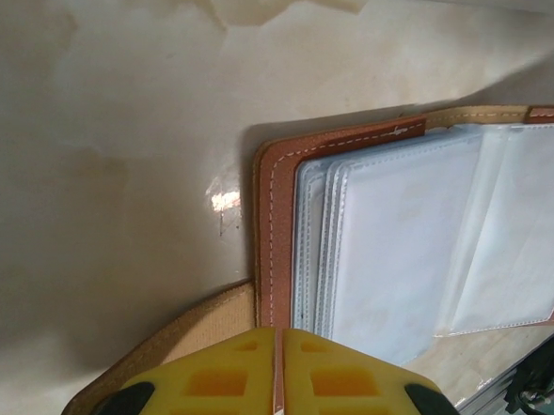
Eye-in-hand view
(1) What's the camera's distance to the spot at pixel column 193, row 355, in inches? Tell me briefly.
Solution: About 2.9 in from the camera.
(2) What's the camera's distance to the spot at pixel column 26, row 178, in inches? Tell me briefly.
Solution: About 2.6 in from the camera.
(3) What's the camera's distance to the spot at pixel column 182, row 353, in inches? Tell me briefly.
Solution: About 3.9 in from the camera.
(4) What's the camera's distance to the spot at pixel column 342, row 355, in inches? Tell me briefly.
Solution: About 2.9 in from the camera.
(5) What's the camera's distance to the spot at pixel column 216, row 296, in inches? Tell me briefly.
Solution: About 4.0 in from the camera.
(6) What's the camera's distance to the spot at pixel column 424, row 360, in inches? Tell me briefly.
Solution: About 7.9 in from the camera.
(7) Determine whether the spot at pixel column 493, row 384 is located at a distance greater than 22 in from the camera. Yes or no?
Solution: no
